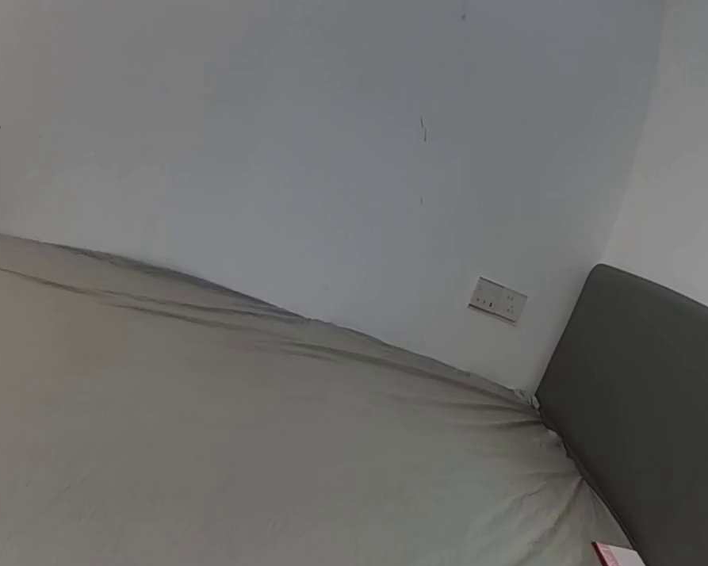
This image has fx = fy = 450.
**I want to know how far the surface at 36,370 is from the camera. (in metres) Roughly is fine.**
It's roughly 0.62 m from the lens.

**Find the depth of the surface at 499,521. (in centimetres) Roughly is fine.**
The depth is 69 cm.

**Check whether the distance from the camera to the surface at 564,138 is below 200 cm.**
Yes.

